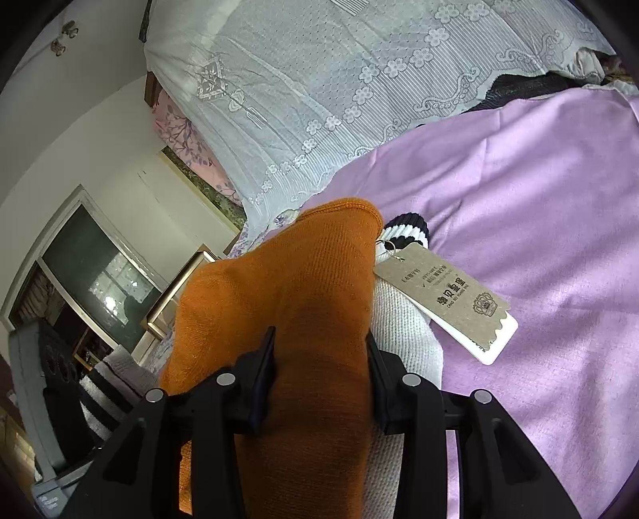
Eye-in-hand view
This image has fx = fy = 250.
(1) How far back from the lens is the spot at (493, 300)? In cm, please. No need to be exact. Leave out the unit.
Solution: 12
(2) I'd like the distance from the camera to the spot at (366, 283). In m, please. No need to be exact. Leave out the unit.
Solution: 0.13
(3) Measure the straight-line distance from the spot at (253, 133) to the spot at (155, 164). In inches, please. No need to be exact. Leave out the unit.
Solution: 42
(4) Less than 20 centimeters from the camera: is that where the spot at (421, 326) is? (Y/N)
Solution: Y.
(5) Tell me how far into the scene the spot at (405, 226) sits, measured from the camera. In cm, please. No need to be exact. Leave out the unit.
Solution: 19
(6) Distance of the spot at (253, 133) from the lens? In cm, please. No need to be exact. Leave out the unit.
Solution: 67
